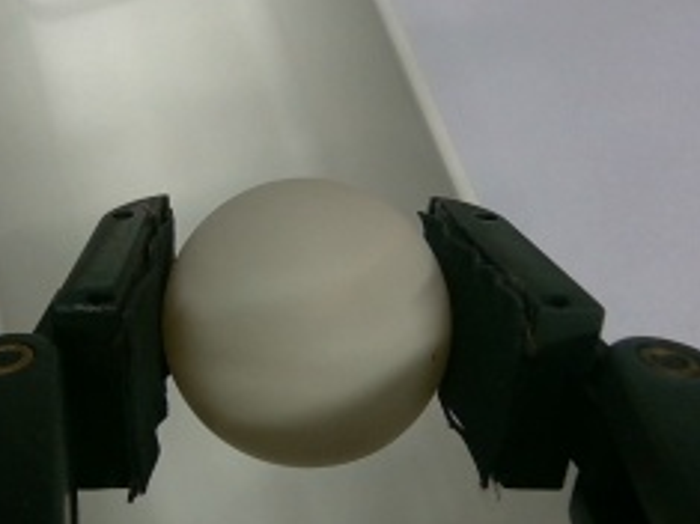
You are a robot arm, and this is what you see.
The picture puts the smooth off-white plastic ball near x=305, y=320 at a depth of 0.09 metres.
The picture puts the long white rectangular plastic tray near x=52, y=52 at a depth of 0.21 metres.
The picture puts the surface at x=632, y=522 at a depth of 0.07 metres.
